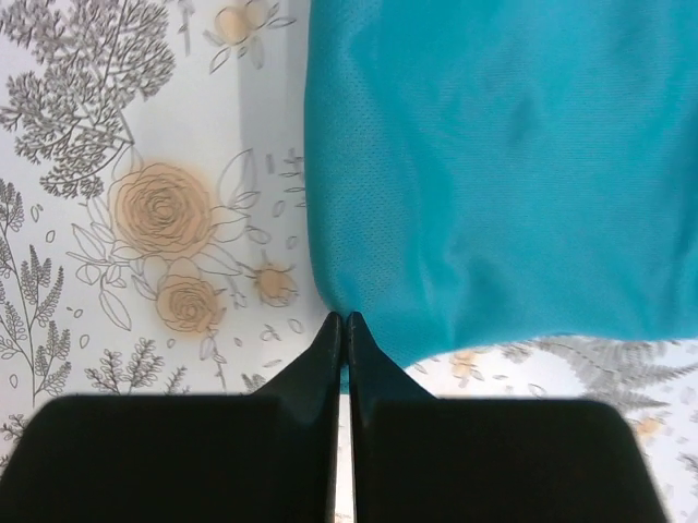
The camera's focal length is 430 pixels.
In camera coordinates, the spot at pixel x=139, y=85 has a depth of 6.4 in.
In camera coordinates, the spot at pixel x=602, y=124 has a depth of 7.1 in.
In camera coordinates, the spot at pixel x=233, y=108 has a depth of 6.6 in.
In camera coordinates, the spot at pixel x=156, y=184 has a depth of 6.8 in.
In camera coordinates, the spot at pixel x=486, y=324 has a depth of 7.8 in.
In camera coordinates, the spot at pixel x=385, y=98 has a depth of 6.3 in.
